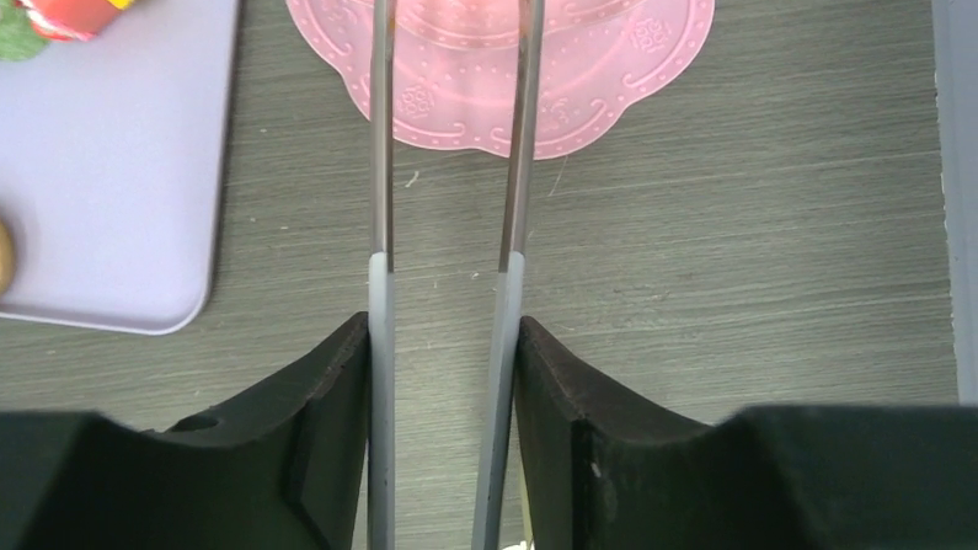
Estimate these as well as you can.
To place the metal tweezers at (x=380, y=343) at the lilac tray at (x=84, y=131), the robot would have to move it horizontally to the left in the image.
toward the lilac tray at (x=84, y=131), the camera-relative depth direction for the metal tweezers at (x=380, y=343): farther
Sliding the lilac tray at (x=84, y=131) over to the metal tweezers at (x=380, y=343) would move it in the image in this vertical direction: down.
